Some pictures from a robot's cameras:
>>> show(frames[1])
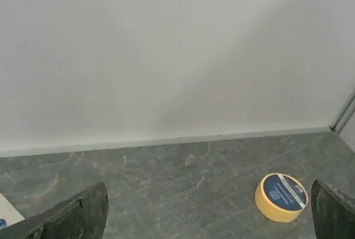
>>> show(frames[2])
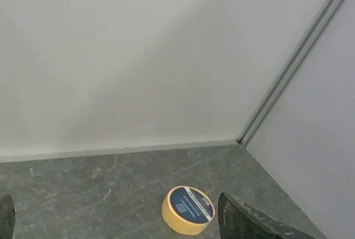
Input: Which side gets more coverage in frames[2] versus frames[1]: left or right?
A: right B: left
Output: A: right
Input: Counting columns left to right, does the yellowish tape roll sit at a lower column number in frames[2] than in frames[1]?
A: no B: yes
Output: B: yes
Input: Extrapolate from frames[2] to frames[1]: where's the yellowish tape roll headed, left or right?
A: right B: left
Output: A: right
